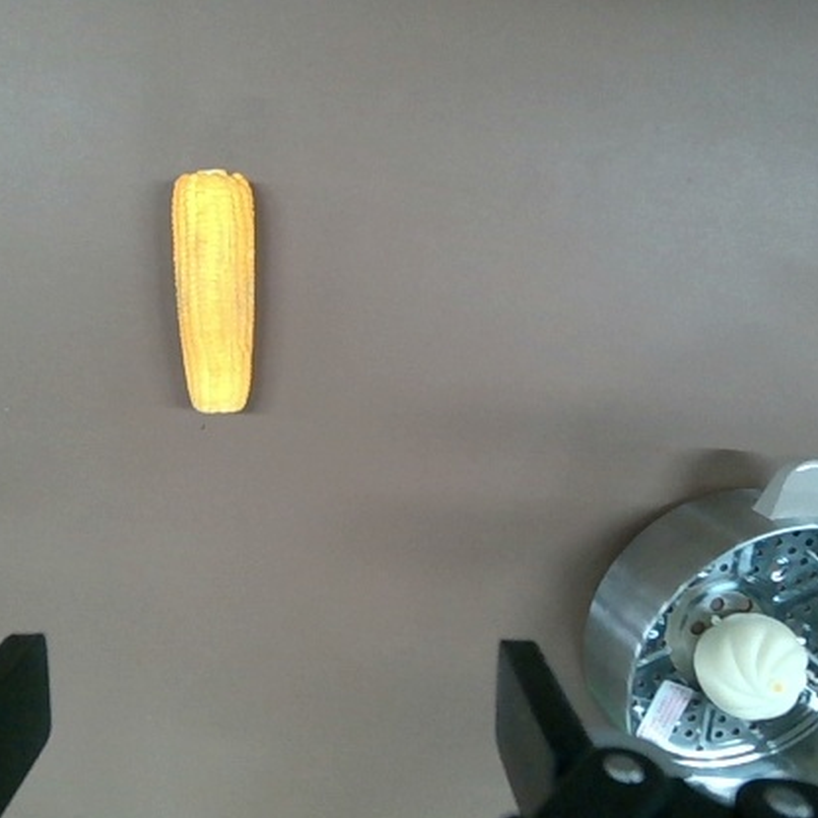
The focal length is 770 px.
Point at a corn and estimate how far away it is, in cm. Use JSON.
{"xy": [213, 204], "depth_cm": 46.1}
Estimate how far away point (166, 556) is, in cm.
55.0
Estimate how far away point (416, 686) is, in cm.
58.6
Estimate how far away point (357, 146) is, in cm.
50.4
